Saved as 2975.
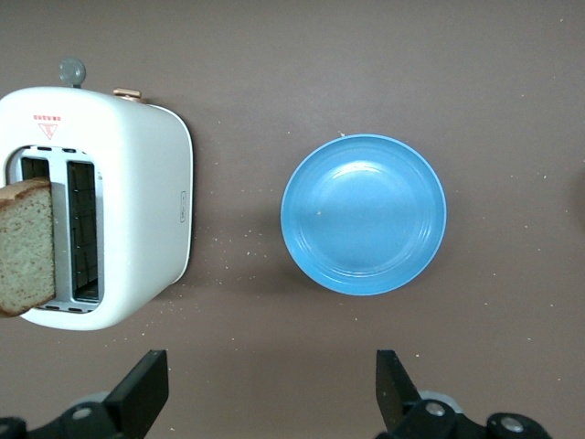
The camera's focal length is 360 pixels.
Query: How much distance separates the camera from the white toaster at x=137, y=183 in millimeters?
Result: Roughly 316 millimeters from the viewpoint.
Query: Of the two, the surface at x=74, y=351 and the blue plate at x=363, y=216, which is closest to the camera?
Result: The blue plate at x=363, y=216 is the nearer one.
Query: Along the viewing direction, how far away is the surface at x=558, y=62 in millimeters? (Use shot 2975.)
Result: 405 millimeters from the camera.
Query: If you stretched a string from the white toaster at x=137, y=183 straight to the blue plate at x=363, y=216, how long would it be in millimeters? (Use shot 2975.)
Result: I get 263 millimeters.
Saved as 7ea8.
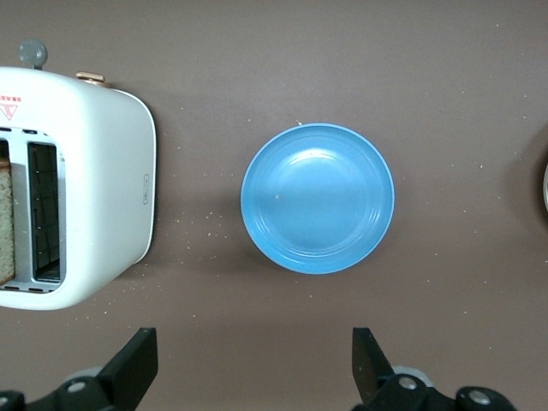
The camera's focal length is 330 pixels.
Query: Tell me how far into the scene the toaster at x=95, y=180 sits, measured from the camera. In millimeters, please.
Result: Depth: 298 millimeters.
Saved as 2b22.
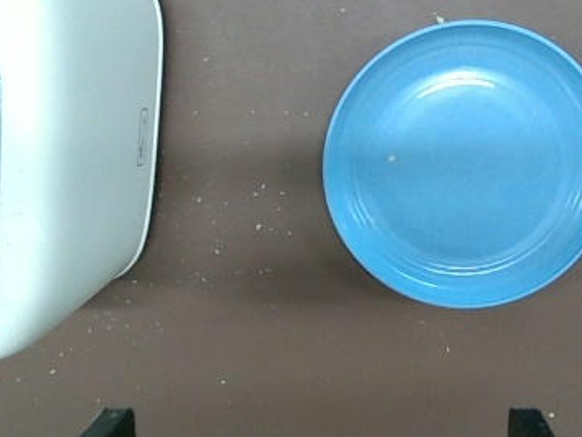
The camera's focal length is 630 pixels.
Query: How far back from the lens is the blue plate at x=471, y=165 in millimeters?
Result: Depth: 433 millimeters.
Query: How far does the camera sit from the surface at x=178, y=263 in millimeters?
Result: It's about 482 millimeters away.
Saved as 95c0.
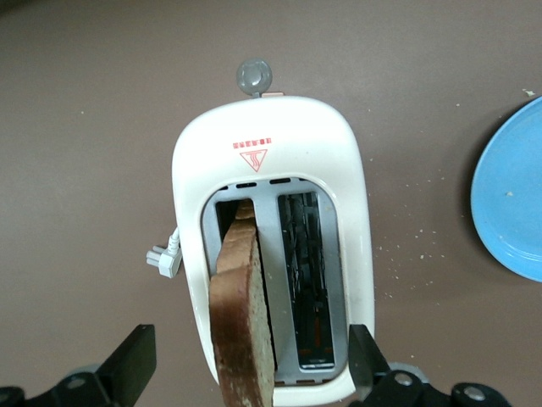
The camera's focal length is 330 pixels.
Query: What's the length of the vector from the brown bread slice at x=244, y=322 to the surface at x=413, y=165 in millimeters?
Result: Around 272 millimeters, point to point.
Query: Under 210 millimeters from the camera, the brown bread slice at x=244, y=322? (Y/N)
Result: Y
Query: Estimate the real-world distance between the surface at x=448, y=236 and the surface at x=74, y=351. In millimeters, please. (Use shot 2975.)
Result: Approximately 556 millimeters.
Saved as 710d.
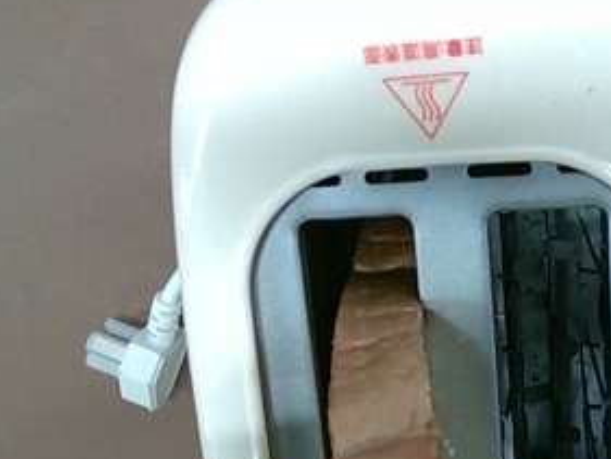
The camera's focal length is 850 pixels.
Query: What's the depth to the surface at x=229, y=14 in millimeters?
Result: That's 177 millimeters.
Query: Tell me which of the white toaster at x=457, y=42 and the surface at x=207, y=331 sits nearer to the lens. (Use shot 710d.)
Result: The white toaster at x=457, y=42 is closest.
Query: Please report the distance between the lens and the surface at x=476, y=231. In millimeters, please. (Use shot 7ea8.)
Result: About 464 millimeters from the camera.
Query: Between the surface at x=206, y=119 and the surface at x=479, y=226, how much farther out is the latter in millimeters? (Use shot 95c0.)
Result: That's about 127 millimeters.
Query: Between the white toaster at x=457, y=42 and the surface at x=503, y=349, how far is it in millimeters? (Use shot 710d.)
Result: Somewhere around 71 millimeters.
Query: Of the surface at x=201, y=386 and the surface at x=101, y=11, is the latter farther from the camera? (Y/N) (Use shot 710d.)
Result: Y
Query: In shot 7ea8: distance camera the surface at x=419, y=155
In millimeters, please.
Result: Around 444 millimeters.
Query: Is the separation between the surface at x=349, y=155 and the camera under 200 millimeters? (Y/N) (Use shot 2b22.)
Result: N
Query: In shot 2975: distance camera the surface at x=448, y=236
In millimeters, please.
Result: Maybe 452 millimeters.
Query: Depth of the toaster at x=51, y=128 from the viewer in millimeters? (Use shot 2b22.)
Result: Maybe 303 millimeters.
